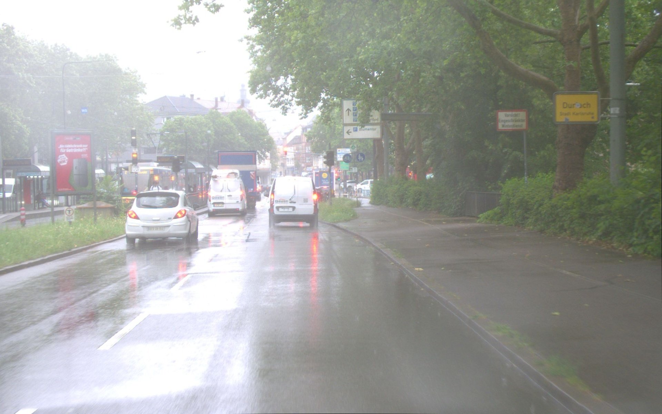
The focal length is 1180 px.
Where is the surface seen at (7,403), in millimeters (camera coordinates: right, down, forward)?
(-2283, 1415, 8400)

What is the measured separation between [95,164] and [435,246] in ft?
44.4

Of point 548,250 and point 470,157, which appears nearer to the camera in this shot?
point 548,250

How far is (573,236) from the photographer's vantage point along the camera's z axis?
28.3 metres

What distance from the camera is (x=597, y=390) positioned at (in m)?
8.27

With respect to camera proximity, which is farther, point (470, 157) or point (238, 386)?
point (470, 157)

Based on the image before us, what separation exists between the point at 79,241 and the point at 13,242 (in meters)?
3.44

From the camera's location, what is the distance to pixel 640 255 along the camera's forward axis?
2106 cm

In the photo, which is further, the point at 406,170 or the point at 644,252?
the point at 406,170

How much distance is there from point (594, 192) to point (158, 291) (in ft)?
38.5

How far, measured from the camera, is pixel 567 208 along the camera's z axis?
29.1 m

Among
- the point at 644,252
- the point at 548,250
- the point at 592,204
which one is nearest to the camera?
the point at 644,252

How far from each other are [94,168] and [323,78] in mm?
13339

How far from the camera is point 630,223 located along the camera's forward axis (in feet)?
73.3

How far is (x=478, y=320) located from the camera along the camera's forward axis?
12.8m

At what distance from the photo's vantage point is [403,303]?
5669 centimetres

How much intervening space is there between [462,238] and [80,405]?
17.4m

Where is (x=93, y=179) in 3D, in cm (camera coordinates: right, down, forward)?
(-716, -69, 3599)

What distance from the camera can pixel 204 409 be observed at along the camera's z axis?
8141 mm

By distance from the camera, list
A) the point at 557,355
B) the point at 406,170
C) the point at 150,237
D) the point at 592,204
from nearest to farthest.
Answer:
the point at 557,355
the point at 592,204
the point at 150,237
the point at 406,170

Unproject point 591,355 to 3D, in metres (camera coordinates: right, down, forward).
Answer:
(2.19, 1.26, 9.82)

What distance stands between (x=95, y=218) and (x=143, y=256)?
7.50 metres

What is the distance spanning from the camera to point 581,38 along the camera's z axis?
102 feet
